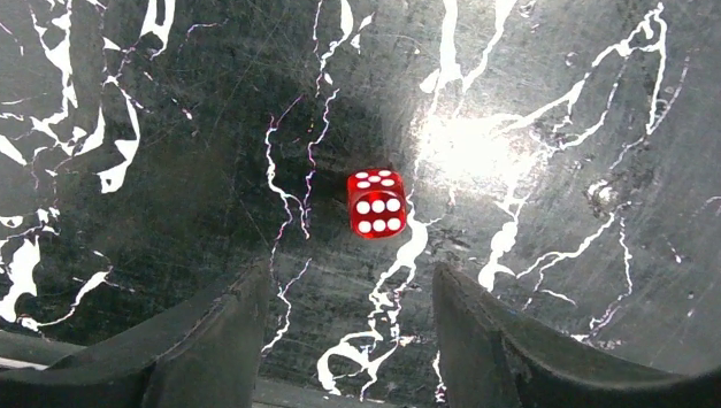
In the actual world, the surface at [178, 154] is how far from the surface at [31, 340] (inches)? 4in
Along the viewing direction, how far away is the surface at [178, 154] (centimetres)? 16cm
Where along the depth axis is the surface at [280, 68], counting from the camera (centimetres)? 15cm
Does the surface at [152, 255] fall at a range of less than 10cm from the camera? no
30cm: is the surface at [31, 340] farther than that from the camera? no
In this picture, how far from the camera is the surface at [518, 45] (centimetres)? 15cm
